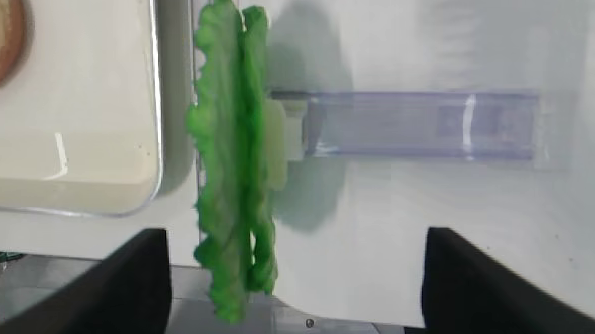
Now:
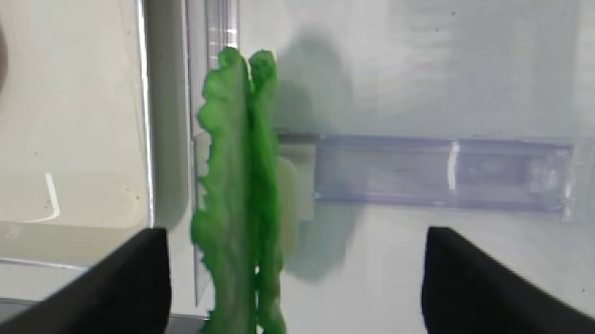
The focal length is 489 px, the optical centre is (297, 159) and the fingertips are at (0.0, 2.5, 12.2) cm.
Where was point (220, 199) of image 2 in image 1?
[211, 98]
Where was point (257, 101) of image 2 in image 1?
[247, 37]
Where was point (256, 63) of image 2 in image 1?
[248, 12]
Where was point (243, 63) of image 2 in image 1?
[237, 10]
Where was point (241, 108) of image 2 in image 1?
[232, 39]
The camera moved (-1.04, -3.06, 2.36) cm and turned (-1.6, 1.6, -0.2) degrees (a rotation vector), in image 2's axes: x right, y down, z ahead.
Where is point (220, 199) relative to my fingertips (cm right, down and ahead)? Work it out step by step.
Same point in image 1: (211, 98)
Lens distortion: small
Without the rotation = (211, 98) rotated by (1.6, -1.6, 0.2) degrees = (197, 83)
Disparity in y = 83 - 199 = -116 px
Pixels from centre = 83 - 159 = -76 px
Depth = (focal length × move down - pixels from centre × move ahead) / disparity = (489 × (-3.06) - (-76) × 2.36) / (-116) = (-1496.34 - (-179.36)) / (-116) = -1316.98 / (-116) = 11.4 cm
Right of the camera = (x - centre x) × depth / focal length = (220 - 297) × 11.4 / 489 = -1.8 cm
Down from the camera = (y - centre y) × depth / focal length = (199 - 159) × 11.4 / 489 = 0.9 cm
Offset = (right, down, depth) - fingertips = (-1.8, 0.9, 11.4) - (0.0, 2.5, 12.2) = (-1.8, -1.6, -0.8) cm
Would the fingertips close on that exact spot? maybe
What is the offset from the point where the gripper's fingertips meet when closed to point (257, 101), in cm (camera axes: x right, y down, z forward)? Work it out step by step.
Same point in image 1: (247, 37)
Lens distortion: small
Without the rotation = (247, 37) rotated by (1.6, -1.6, 0.2) degrees = (233, 22)
Disparity in y = 22 - 101 = -79 px
Pixels from centre = 22 - 159 = -137 px
Depth = (focal length × move down - pixels from centre × move ahead) / disparity = (489 × (-3.06) - (-137) × 2.36) / (-79) = (-1496.34 - (-323.32)) / (-79) = -1173.02 / (-79) = 14.8 cm
Right of the camera = (x - centre x) × depth / focal length = (257 - 297) × 14.8 / 489 = -1.2 cm
Down from the camera = (y - centre y) × depth / focal length = (101 - 159) × 14.8 / 489 = -1.8 cm
Offset = (right, down, depth) - fingertips = (-1.2, -1.8, 14.8) - (0.0, 2.5, 12.2) = (-1.2, -4.3, 2.6) cm
Would the fingertips close on that exact spot? no
